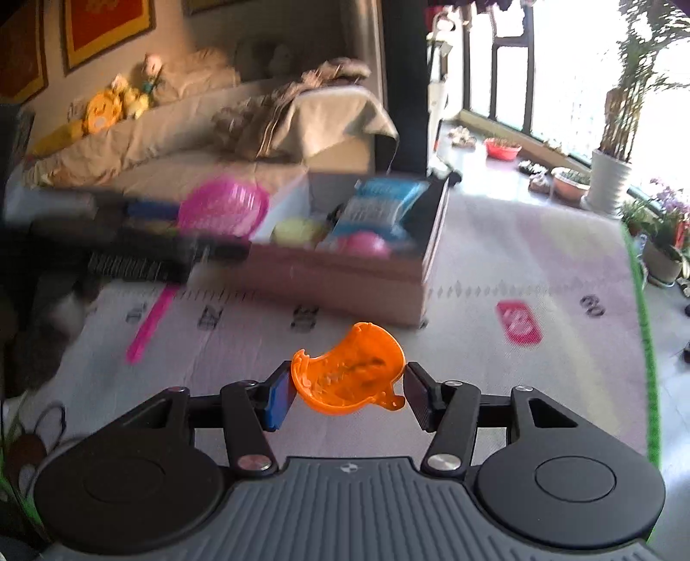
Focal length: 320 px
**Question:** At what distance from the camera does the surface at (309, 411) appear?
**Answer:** Close to 8.7 in.

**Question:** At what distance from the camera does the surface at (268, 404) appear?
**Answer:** Close to 3.6 in.

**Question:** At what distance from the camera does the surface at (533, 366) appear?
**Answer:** Close to 9.1 in.

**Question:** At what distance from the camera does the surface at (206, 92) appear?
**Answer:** Close to 48.4 in.

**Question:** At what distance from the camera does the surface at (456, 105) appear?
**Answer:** Close to 135.3 in.

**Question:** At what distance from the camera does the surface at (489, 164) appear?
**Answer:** Close to 88.9 in.

